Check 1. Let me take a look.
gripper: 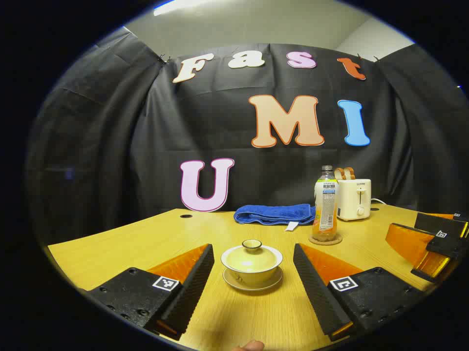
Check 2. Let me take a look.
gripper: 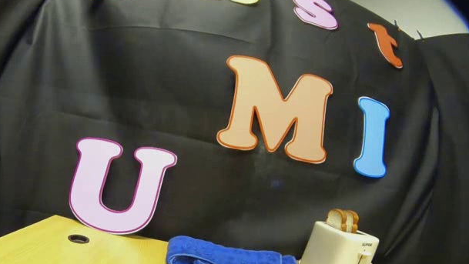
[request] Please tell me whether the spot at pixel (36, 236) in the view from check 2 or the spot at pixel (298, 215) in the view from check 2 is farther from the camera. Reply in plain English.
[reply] The spot at pixel (298, 215) in the view from check 2, I'd say.
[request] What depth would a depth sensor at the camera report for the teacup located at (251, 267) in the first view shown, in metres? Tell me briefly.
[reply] Estimated at 0.166 m.
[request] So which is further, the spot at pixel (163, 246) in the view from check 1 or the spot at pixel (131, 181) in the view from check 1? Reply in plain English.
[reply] Probably the spot at pixel (131, 181) in the view from check 1.
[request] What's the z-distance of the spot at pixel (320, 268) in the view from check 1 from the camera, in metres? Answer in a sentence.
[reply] That's 0.081 m.
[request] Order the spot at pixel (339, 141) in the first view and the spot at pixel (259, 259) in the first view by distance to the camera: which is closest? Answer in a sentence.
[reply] Pretty sure it's the spot at pixel (259, 259) in the first view.
